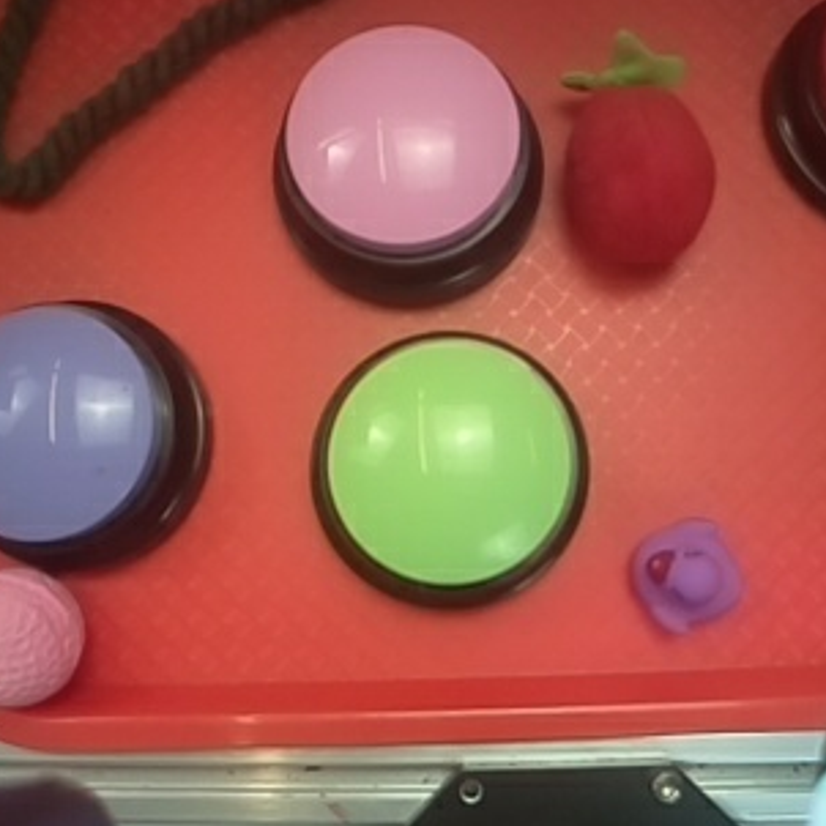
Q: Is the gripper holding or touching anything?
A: No, nothing is seen being held or touched by the gripper.
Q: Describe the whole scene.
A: A red tray holds several large domed buttons with black bases, including pink, green and blue ones. Around them are a dark rope, a red fruit-shaped toy with a green top, a small purple rubbery toy and a textured pink ball. Below the tray there is a silver metal rail with a black plate fixed to it by screws.
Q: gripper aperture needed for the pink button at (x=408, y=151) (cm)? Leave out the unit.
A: 7
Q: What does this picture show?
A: It shows a red tray seen from above, with colourful domed buttons, a few small toys and a dark rope on it.
